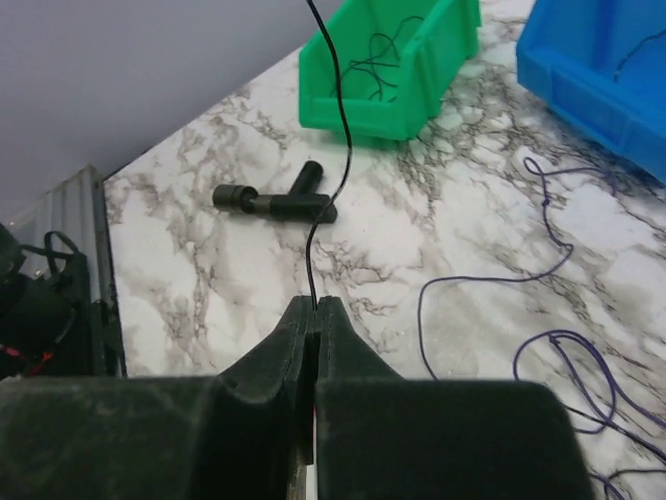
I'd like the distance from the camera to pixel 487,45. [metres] Roughly 0.411 m.
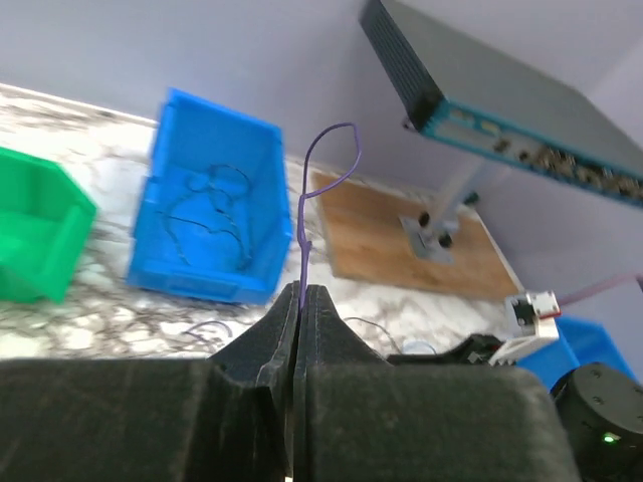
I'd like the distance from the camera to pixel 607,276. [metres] Roughly 0.737 m.
